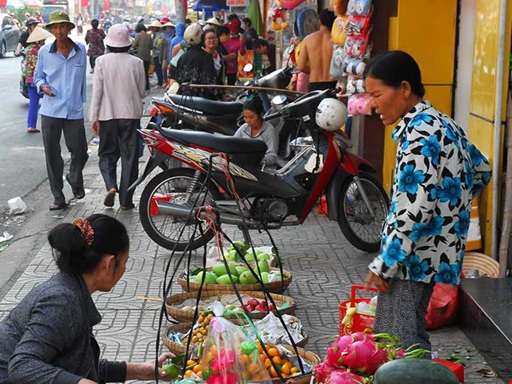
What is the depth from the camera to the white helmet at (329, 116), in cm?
729.3
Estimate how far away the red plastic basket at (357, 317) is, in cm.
482.8
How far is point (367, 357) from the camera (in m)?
3.436
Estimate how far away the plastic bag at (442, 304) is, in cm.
550.8
